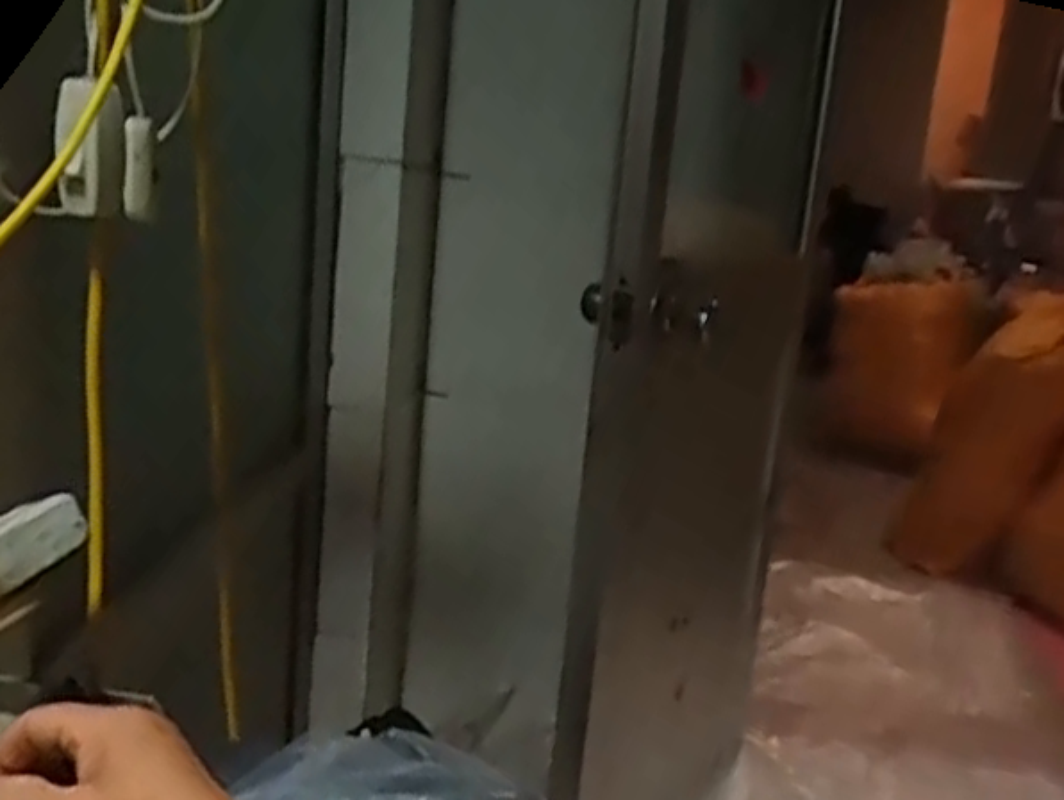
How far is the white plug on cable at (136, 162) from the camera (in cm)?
56.1
